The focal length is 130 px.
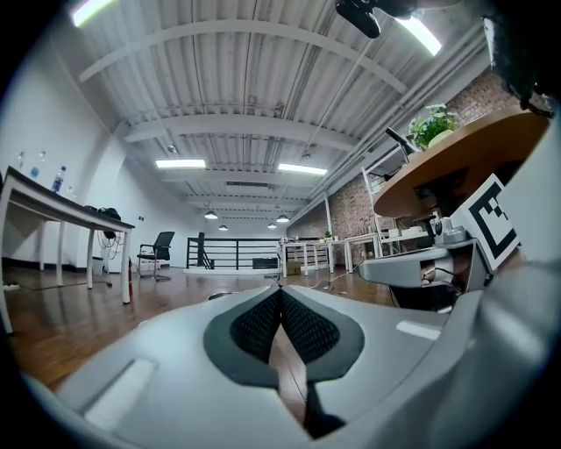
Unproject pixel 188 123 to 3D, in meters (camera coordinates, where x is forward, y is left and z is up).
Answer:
(1.805, 1.710, 1.831)

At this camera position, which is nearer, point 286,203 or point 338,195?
point 338,195

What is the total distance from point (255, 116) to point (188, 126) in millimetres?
1289

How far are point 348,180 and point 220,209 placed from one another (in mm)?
5629

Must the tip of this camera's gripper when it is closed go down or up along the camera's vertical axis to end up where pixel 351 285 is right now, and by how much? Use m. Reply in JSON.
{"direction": "down", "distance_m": 0.852}

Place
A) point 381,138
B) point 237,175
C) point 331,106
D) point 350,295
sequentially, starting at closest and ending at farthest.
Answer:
point 350,295
point 331,106
point 381,138
point 237,175

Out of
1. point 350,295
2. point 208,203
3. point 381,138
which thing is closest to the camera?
point 350,295

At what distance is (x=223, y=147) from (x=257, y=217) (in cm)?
393.8

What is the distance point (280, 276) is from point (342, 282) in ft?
4.785

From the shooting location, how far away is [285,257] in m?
2.922

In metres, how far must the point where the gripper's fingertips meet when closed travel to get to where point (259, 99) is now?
2.813

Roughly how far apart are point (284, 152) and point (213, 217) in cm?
383.0

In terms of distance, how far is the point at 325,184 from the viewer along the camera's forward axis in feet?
13.799

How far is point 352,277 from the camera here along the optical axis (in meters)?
2.121

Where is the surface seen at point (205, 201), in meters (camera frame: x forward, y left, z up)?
(5.296, 3.269, 0.898)

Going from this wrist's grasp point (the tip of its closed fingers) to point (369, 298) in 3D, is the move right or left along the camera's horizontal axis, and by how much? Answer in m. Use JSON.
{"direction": "right", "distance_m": 0.876}

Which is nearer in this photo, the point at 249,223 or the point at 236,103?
the point at 236,103

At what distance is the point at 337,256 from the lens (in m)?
3.981

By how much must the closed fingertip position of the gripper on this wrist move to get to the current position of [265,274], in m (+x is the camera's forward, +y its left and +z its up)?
(3.379, 0.425, -1.396)

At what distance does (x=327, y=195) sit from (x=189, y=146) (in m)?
4.529

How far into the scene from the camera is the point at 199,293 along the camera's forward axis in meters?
1.483

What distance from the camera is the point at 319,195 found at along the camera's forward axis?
5.046 metres

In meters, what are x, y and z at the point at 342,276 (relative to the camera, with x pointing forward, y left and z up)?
(2.308, -1.199, -1.065)

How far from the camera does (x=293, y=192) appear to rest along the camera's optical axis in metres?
5.490

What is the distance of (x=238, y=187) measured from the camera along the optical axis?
435.0 centimetres

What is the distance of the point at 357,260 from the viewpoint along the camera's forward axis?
310.8cm

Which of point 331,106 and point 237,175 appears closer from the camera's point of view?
point 331,106
